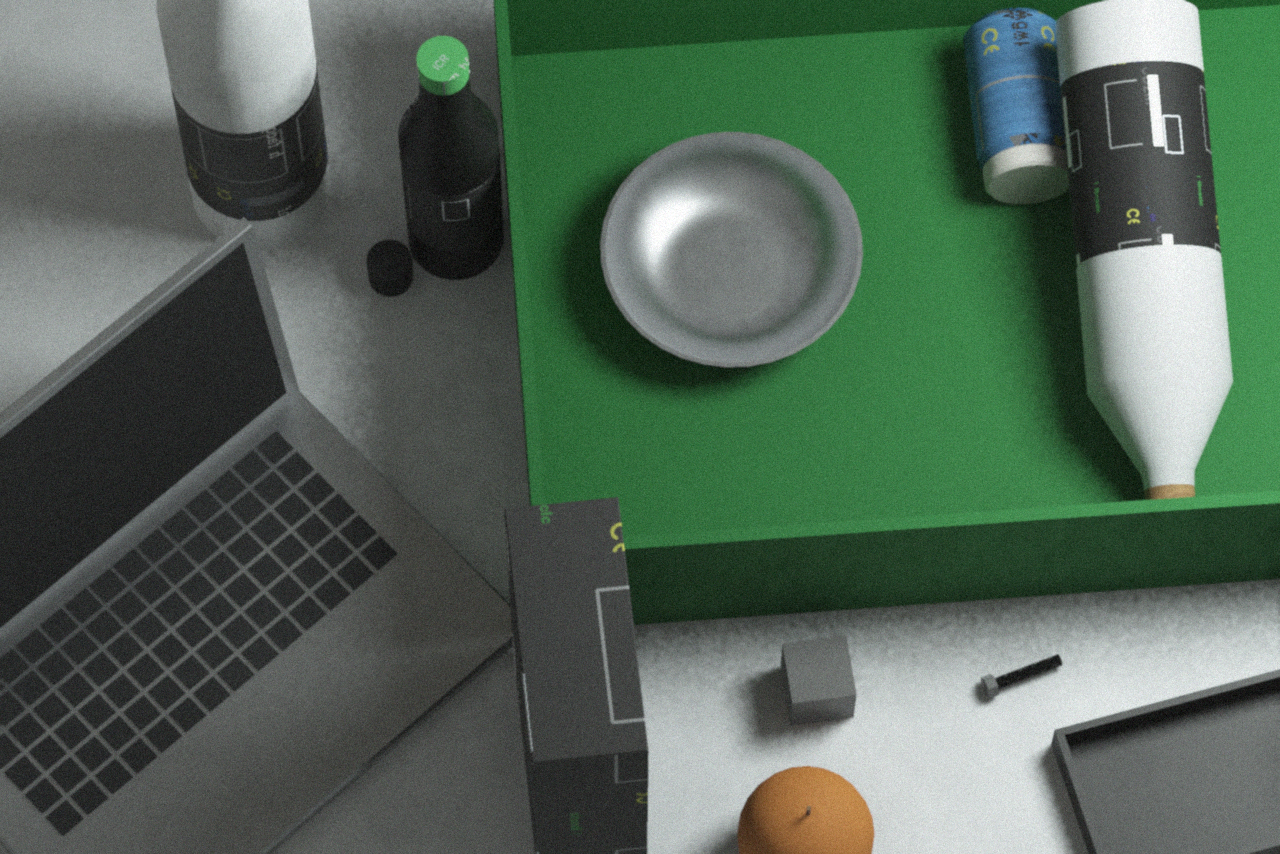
### Estimate the camera's range to the jar near (x=1017, y=105).
About 9 ft.

### distance from camera to the box near (x=577, y=678)?
About 8 ft.

### Please tell me the depth of the surface at (x=1079, y=726) as seen from the camera.
About 9 ft.

### What is the distance between the camera and the bolt near (x=1018, y=675)?
About 9 ft.

### Could you estimate how far the surface at (x=207, y=511) is from the camera?
About 9 ft.

### Given 5 ft, is the cap near (x=390, y=268) nearer the camera than that? (Y/N)
N.

### From this vantage point, how far off is the surface at (x=562, y=233)?
About 9 ft.

